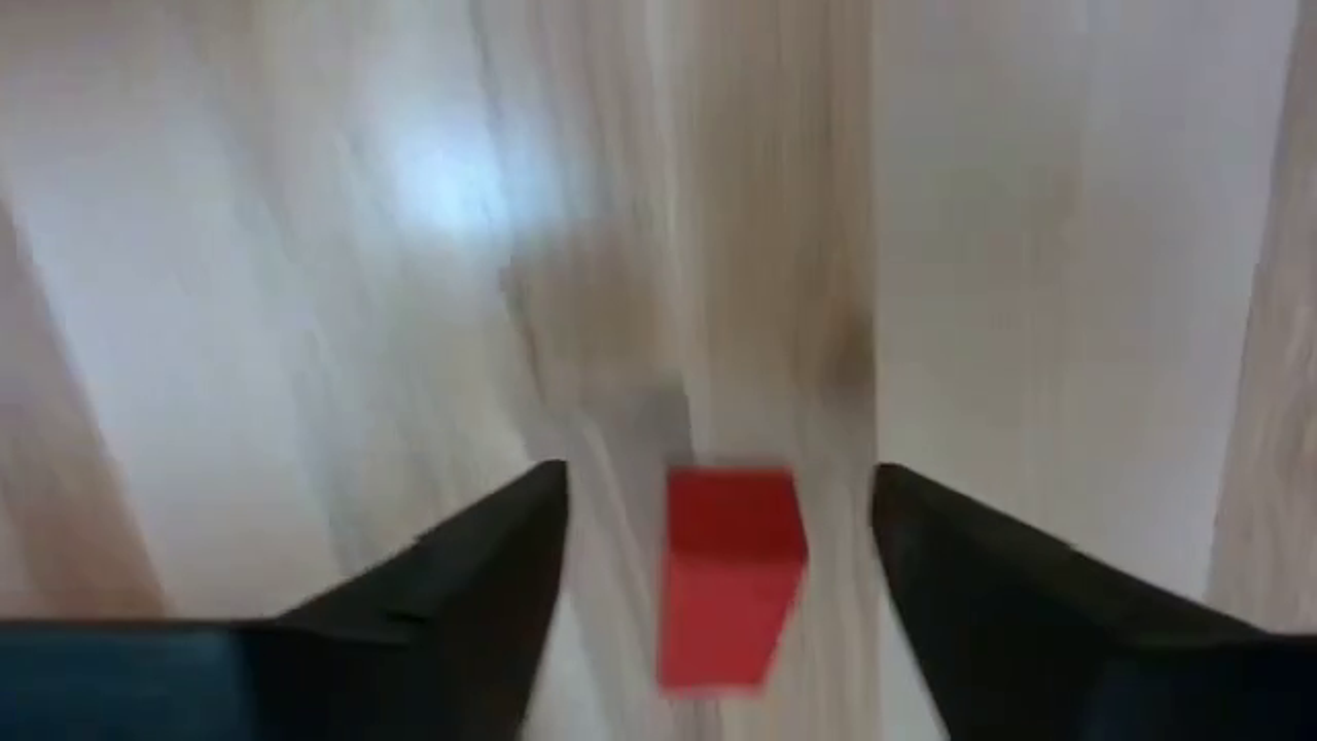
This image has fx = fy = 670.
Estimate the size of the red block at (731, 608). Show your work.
Real span ≈ 4.8 cm
Edge pixels: (727, 691), (740, 467)
Apparent span = √((740 - 727)² + (691 - 467)²) = 224 px
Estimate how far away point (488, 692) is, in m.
0.069
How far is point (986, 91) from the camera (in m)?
0.136
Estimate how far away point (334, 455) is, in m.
0.152
